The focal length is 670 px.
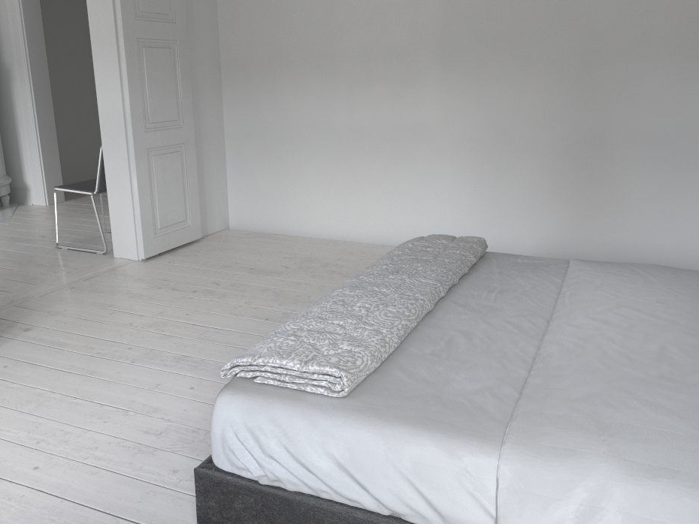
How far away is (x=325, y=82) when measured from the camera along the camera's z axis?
4984mm

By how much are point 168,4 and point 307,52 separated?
1.03 m

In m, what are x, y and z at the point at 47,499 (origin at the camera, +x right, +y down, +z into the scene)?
(-0.94, 0.74, 2.07)

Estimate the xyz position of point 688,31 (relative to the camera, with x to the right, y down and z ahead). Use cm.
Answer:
(201, -137, 396)

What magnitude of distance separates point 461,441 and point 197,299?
2.72 m

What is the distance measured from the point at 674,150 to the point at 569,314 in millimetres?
2751

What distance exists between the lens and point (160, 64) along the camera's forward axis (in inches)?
180

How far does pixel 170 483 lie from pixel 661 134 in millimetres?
3563

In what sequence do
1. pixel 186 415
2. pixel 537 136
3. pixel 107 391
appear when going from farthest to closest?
pixel 537 136 → pixel 107 391 → pixel 186 415

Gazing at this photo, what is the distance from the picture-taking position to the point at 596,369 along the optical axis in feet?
5.17

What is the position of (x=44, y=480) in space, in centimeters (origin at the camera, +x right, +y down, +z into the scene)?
(-99, 71, 217)

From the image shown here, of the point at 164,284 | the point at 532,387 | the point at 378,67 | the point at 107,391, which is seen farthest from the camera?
the point at 378,67

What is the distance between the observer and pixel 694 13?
392cm

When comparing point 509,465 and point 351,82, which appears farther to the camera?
point 351,82

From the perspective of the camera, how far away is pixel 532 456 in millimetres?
1345

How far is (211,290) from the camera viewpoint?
13.3 feet

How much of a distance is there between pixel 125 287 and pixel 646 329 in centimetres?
321

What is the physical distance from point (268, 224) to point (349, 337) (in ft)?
12.6

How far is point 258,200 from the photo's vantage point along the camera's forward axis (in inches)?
216

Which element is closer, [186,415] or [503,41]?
[186,415]

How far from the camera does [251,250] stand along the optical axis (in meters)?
4.94

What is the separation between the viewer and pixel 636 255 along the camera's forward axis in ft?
14.4

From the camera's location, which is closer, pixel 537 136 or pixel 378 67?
pixel 537 136
